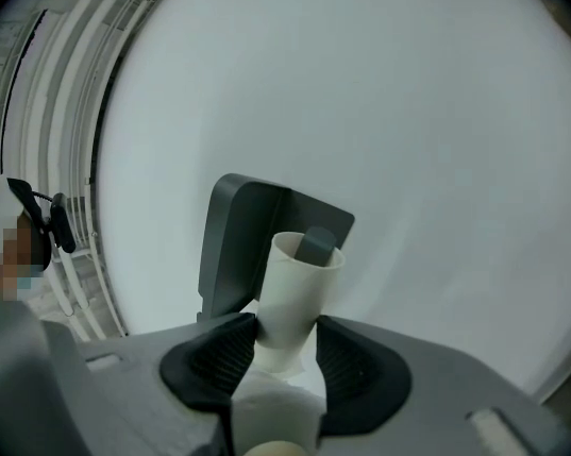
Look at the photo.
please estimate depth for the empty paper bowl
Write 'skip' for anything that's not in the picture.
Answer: skip
